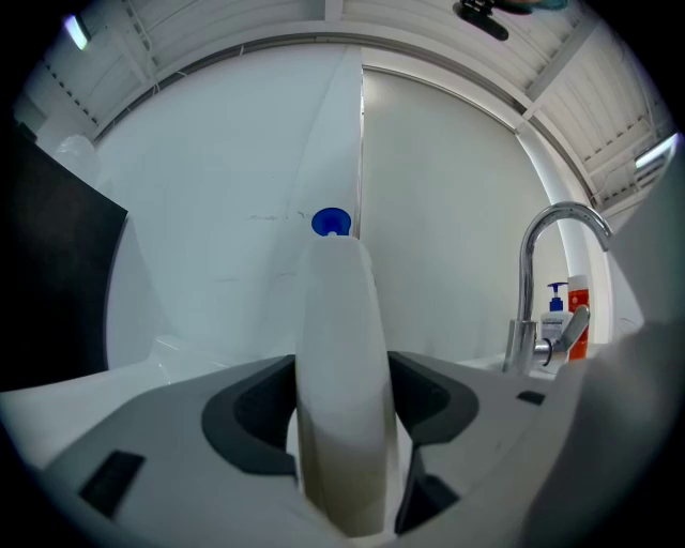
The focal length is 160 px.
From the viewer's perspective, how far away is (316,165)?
22.8 centimetres

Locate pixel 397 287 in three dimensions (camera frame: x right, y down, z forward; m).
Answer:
(0.127, 0.030, 0.360)

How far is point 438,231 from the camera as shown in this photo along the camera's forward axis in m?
0.40

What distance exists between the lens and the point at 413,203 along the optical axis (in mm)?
409

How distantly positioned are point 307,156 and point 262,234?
154 mm

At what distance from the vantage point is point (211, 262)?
189 mm

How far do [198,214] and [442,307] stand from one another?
1.759 feet

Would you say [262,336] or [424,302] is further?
[424,302]

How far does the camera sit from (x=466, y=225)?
41.7cm

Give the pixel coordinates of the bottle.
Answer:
(339, 364)

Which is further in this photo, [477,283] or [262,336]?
[477,283]

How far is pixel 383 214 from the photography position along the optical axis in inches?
15.50

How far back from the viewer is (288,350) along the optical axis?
0.17 metres

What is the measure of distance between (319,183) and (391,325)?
31.2 cm

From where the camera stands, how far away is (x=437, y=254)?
38.6 cm

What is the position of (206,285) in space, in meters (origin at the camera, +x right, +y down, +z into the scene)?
(-0.186, 0.015, 0.182)

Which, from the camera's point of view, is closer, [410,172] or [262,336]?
[262,336]

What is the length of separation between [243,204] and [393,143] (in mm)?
538
